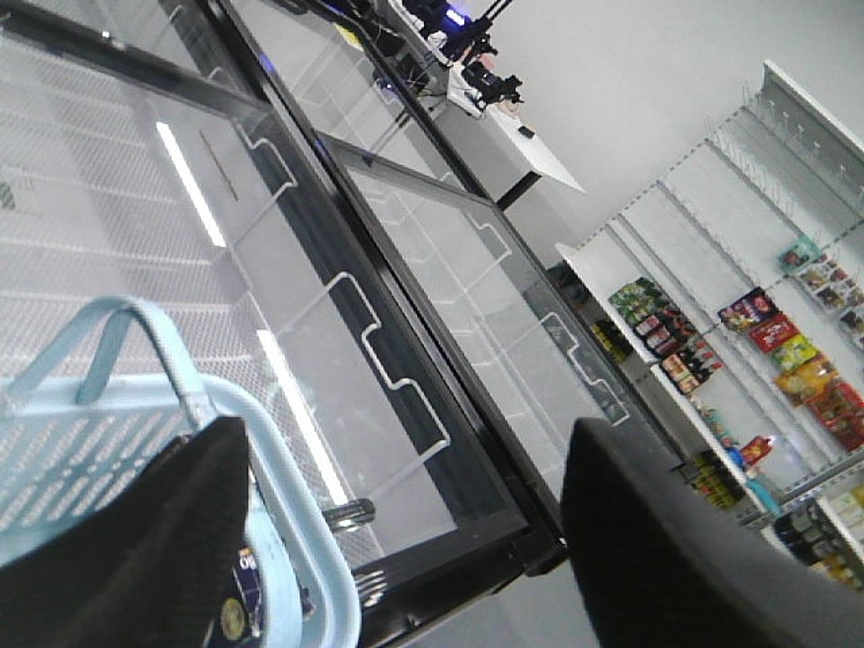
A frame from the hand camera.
> Robot, how far are your fingertips from the basket at pixel (120, 400) in m?
about 0.312 metres
